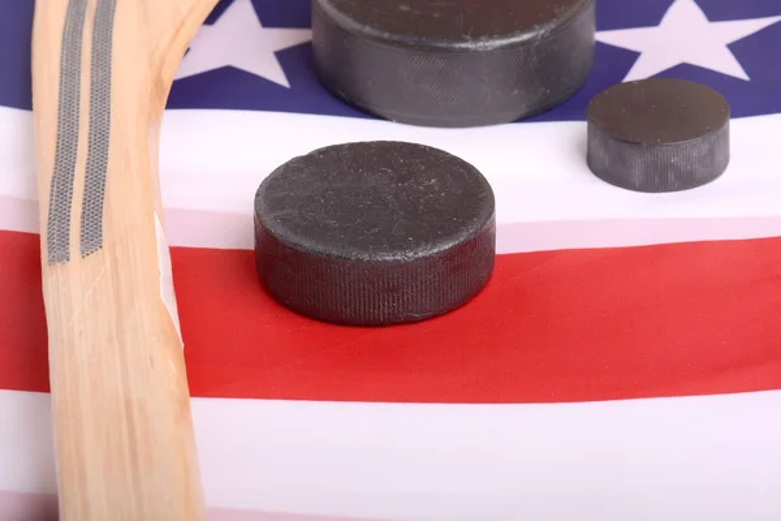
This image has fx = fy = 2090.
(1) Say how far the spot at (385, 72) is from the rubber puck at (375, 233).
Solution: about 3.9 in
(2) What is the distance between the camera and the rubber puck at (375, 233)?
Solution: about 20.7 in
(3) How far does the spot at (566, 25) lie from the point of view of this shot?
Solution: about 24.3 in
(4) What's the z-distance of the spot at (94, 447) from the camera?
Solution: about 19.0 in
